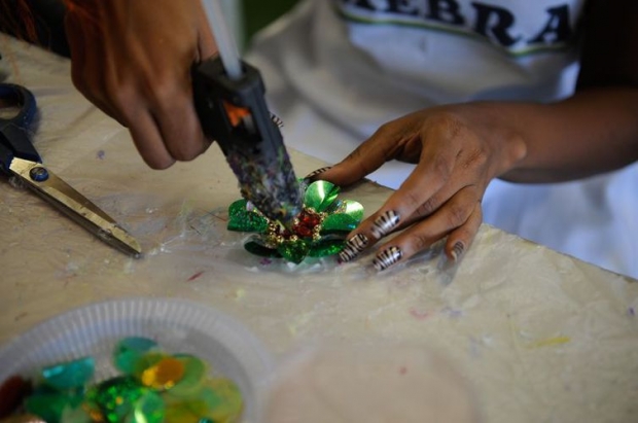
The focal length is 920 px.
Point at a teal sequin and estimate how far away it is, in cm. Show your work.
Pixel: (69, 374)
Edge pixels: (44, 380), (95, 367)
Span in pixels = sqrt((95 - 44)**2 + (380 - 367)**2) = 53 px
Physical span ~ 2.9 cm
Distance = focal length * physical span / span in pixels = 920 * 2.9 / 53 = 50.3 cm
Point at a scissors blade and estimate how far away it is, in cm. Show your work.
Pixel: (74, 205)
Edge pixels: (12, 160), (140, 253)
Span in pixels = sqrt((140 - 12)**2 + (253 - 160)**2) = 158 px
Physical span ~ 10.4 cm
Distance = focal length * physical span / span in pixels = 920 * 10.4 / 158 = 60.6 cm
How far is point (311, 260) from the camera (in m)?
0.583
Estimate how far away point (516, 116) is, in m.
0.661
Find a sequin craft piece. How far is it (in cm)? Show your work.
Pixel: (303, 227)
Edge pixels: (228, 230), (362, 216)
Span in pixels = sqrt((362 - 228)**2 + (230 - 216)**2) = 135 px
Physical span ~ 8.6 cm
Distance = focal length * physical span / span in pixels = 920 * 8.6 / 135 = 58.6 cm
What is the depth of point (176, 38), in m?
0.510
